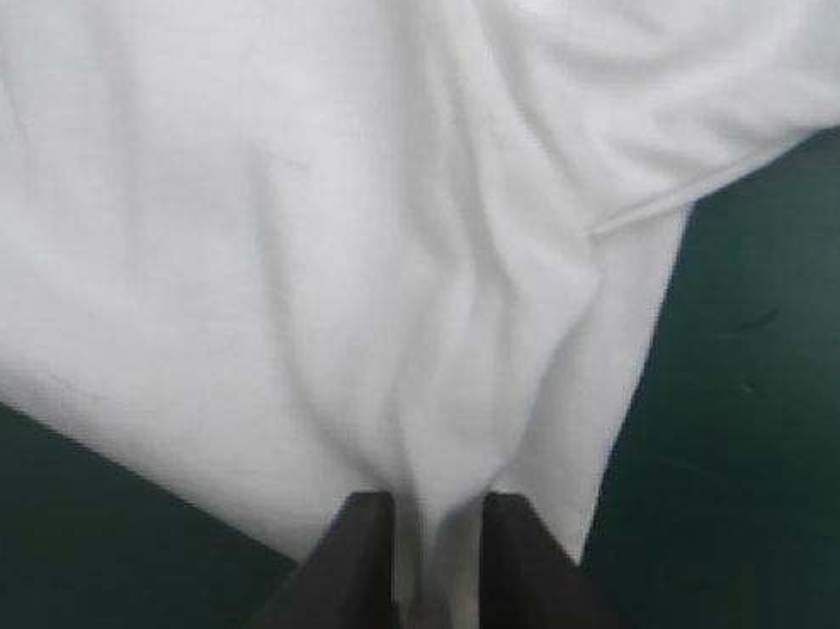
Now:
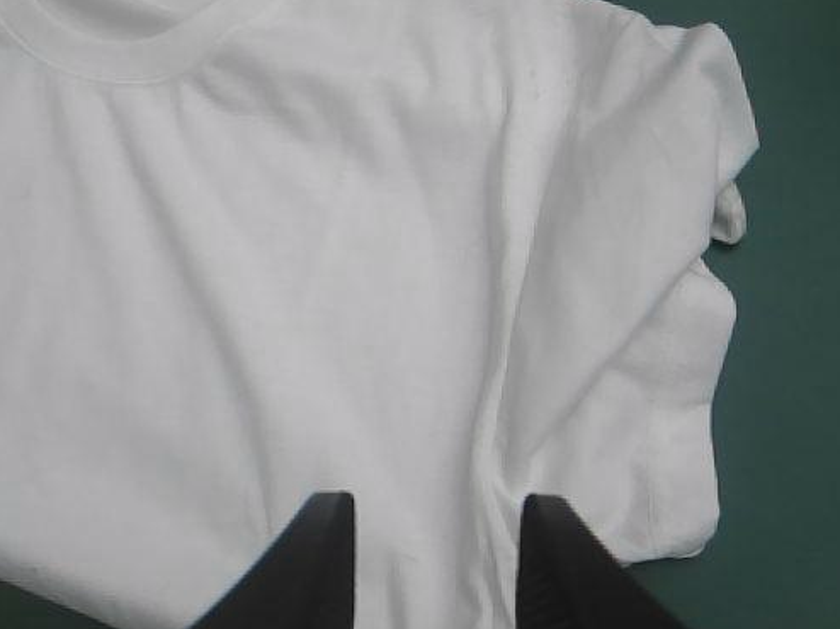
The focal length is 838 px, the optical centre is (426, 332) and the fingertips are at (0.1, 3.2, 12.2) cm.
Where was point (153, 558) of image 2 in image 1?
out of view
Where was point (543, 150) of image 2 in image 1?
out of view
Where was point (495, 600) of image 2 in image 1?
[476, 251]
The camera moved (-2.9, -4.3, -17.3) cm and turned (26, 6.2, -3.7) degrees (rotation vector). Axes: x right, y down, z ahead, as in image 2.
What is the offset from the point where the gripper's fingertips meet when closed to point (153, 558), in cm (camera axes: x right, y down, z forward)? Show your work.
In image 1: out of view, so can't triangulate
Estimated depth ~ 31.6 cm
Right of the camera = (x - centre x) * depth / focal length = (153 - 426) * 31.6 / 838 = -10.3 cm
Down from the camera = (y - centre y) * depth / focal length = (558 - 332) * 31.6 / 838 = 8.5 cm
From the fingertips = (right, down, depth) - fingertips = (-10.3, 8.5, 31.6) - (0.1, 3.2, 12.2) = (-10.4, 5.3, 19.4) cm
If I closed now, would that point be between the fingertips? no
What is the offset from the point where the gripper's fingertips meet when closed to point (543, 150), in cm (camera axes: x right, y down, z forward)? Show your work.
In image 1: out of view, so can't triangulate
Estimated depth ~ 34.5 cm
Right of the camera = (x - centre x) * depth / focal length = (543 - 426) * 34.5 / 838 = 4.8 cm
Down from the camera = (y - centre y) * depth / focal length = (150 - 332) * 34.5 / 838 = -7.5 cm
From the fingertips = (right, down, depth) - fingertips = (4.8, -7.5, 34.5) - (0.1, 3.2, 12.2) = (4.7, -10.7, 22.3) cm
If I closed now, would that point be between the fingertips? no
